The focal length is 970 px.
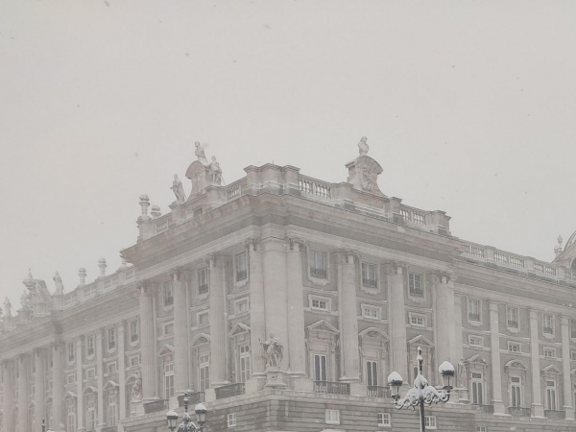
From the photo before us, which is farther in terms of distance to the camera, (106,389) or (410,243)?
(106,389)

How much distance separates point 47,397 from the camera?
6993 cm

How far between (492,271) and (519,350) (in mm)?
5800

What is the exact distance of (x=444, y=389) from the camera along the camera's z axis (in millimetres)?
26141

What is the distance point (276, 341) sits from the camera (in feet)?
142

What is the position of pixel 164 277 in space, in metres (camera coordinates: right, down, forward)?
(-6.56, 3.29, 51.67)

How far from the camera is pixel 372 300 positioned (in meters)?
48.6

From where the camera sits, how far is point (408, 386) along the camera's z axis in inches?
1922

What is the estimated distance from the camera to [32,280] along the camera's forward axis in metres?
72.3

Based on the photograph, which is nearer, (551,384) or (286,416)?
(286,416)

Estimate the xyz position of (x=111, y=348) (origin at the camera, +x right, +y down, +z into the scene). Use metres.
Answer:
(-11.58, 8.68, 63.95)

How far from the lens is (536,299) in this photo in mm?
61328

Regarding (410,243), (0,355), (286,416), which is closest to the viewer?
(286,416)

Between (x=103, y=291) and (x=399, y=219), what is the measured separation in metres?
23.8

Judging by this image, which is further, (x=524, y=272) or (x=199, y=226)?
(x=524, y=272)

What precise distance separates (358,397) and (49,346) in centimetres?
3225

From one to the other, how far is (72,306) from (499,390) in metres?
29.9

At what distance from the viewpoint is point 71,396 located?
220 feet

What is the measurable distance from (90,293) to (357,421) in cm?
2770

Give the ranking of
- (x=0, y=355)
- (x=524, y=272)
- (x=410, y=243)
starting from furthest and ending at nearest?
(x=0, y=355) → (x=524, y=272) → (x=410, y=243)

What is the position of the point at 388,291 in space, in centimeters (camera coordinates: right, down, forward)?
(513, 385, 4936)

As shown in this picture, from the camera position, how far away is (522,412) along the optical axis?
58.6 m

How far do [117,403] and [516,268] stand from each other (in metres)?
26.9
